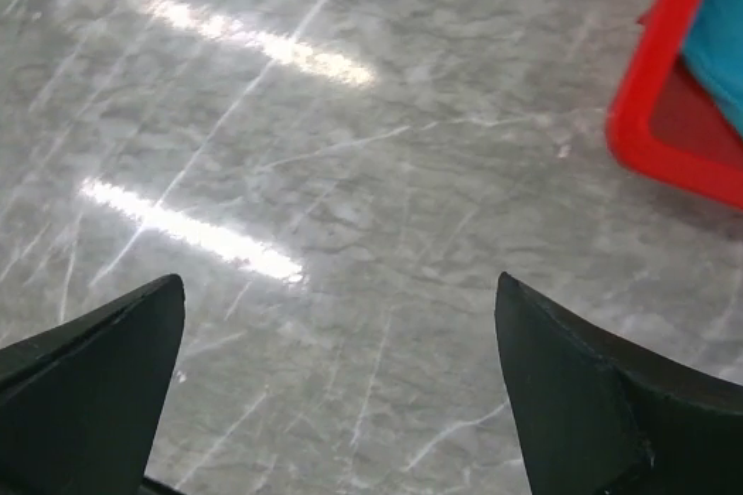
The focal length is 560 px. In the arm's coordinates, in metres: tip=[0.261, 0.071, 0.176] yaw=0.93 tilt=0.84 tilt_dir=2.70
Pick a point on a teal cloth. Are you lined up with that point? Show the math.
Teal cloth: pixel (739, 50)
Spot straight below the gripper: (412, 237)
Offset right in the image ≈ 0.158 m
Offset up in the image ≈ 0.094 m
Image right, in the arm's axes = (cos(yaw), sin(yaw)) = (cos(0.93), sin(0.93)) = (0.598, 0.802)
Image up, in the arm's axes = (-sin(yaw), cos(yaw)) = (-0.802, 0.598)
Move = offset right × image right + offset up × image up = 0.158 × (0.598, 0.802) + 0.094 × (-0.802, 0.598) = (0.019, 0.183) m
Goal = tip + move = (0.261, 0.071) + (0.019, 0.183) = (0.280, 0.254) m
Distance to move = √(0.019² + 0.183²) = 0.184 m
Lined up (within 0.02 m)? 0.184 ≥ 0.02, so no
